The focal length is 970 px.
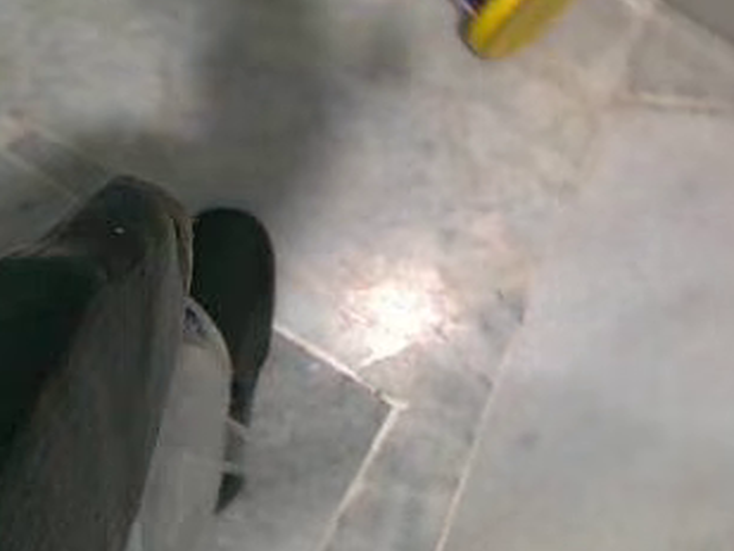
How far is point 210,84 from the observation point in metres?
0.632

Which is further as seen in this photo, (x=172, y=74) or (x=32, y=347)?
(x=172, y=74)

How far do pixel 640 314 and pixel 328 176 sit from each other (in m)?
0.229

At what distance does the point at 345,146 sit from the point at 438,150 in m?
0.062

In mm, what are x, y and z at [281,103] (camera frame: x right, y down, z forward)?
(-56, -114, 634)

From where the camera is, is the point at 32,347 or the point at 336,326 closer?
the point at 32,347

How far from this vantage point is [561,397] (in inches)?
25.87

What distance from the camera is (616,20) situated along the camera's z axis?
63.0cm

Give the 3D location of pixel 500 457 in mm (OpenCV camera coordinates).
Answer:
(89, 120, 659)

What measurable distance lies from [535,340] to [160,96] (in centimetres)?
29.7

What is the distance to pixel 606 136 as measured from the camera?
639 mm

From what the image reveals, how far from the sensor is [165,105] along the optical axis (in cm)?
63.4

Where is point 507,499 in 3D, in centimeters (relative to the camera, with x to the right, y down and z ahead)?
(9.4, 14.9, 66.2)

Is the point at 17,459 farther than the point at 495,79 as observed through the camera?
No

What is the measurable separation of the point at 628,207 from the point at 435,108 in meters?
0.147

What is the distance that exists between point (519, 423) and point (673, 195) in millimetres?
186

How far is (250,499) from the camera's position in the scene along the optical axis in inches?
25.80

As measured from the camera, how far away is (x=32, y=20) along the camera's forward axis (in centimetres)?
62.7

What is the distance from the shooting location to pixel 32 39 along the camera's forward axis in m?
0.628

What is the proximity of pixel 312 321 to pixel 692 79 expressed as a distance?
0.994 ft

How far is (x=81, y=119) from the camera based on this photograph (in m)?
0.634
